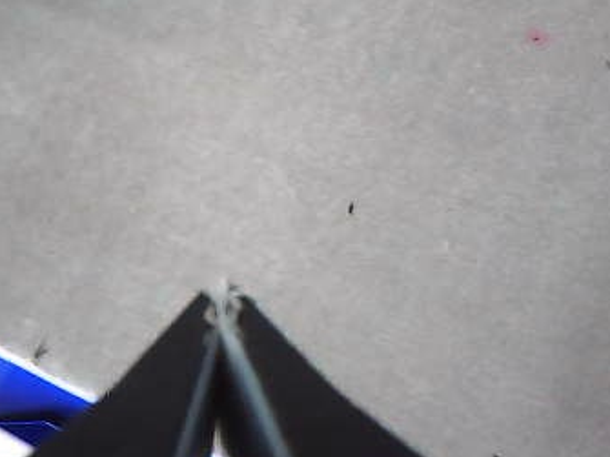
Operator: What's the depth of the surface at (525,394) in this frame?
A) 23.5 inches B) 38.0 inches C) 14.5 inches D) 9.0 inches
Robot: C)
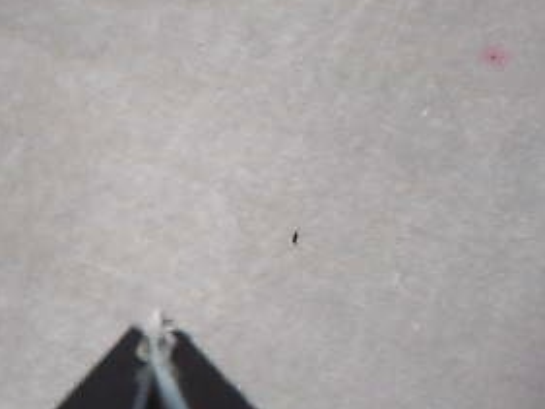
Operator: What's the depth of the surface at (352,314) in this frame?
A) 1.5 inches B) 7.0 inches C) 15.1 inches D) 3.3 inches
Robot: C)
